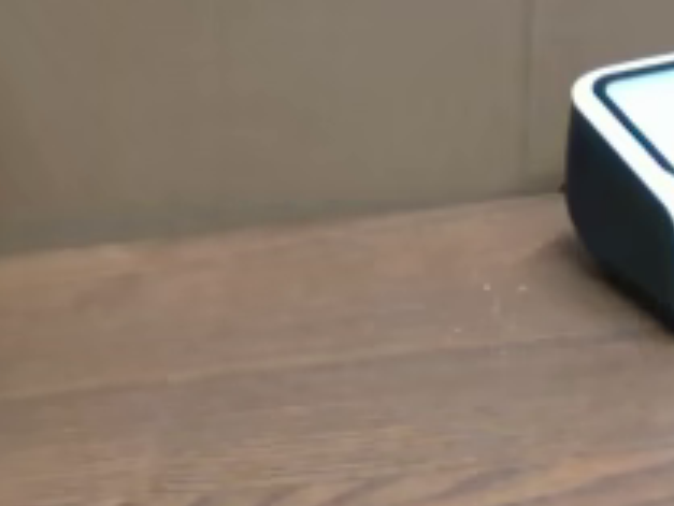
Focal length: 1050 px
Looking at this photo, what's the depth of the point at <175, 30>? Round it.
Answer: 59 cm
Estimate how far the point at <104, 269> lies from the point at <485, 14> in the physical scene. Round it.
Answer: 25 cm
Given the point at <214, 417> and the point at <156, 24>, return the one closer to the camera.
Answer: the point at <214, 417>
